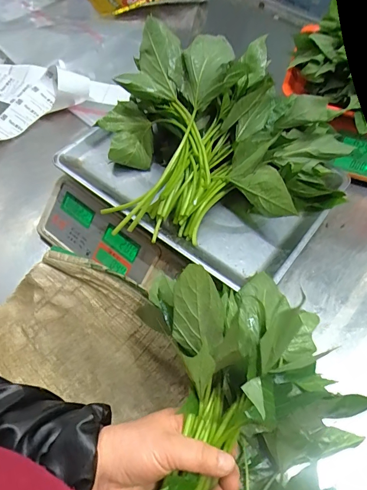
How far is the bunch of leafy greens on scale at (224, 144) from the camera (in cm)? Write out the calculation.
Opposite edges: (108, 148), (351, 148)
Actual size ≈ 30.0 cm
Size in pixels = 351 - 108 = 243 px
Focal length ≈ 370 px
Depth = focal length × actual size / size in pixels = 370 × 30.0 / 243 = 45.7 cm
